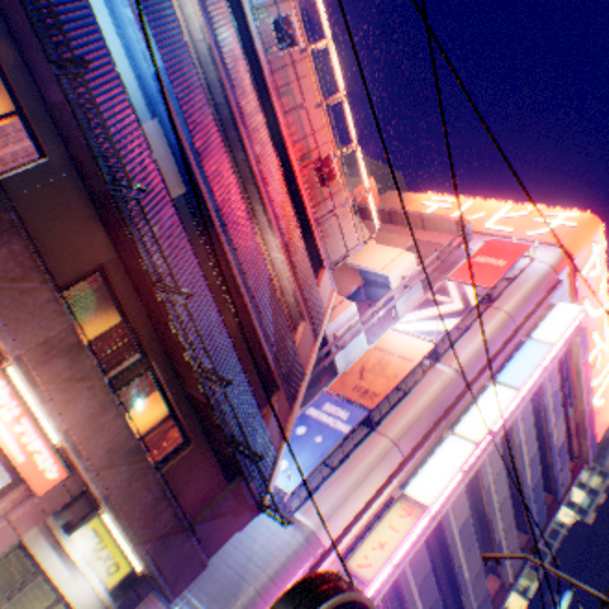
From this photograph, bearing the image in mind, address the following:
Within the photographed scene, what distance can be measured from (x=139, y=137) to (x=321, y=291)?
40.9ft

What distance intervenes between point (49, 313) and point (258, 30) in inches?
579

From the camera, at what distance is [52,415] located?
13193 mm

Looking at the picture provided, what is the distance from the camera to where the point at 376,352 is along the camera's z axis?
87.5 ft

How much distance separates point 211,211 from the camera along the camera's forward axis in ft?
55.2

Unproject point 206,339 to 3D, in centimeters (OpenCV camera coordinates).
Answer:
(-240, 81, 1577)

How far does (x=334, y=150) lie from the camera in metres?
26.1

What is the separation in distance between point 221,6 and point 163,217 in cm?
850

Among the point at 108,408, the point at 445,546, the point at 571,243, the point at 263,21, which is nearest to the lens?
the point at 108,408

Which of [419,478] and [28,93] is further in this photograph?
[419,478]

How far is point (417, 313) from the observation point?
28179mm

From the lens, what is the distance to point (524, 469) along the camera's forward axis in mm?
31419

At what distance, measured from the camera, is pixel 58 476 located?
14697 mm

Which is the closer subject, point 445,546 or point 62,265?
point 62,265

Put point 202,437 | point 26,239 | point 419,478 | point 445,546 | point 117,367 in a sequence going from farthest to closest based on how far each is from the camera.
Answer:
1. point 445,546
2. point 419,478
3. point 202,437
4. point 117,367
5. point 26,239

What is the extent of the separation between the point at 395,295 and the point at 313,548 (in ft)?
41.0

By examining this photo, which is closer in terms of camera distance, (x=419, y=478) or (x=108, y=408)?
(x=108, y=408)

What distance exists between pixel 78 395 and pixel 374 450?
13.0 meters

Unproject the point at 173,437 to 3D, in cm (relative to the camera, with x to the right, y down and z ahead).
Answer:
(-346, 354, 1733)

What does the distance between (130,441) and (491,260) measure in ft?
70.5

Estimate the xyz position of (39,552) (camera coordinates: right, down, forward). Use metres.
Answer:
(-5.74, 5.40, 14.74)

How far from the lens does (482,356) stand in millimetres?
26433

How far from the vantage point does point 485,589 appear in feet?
102
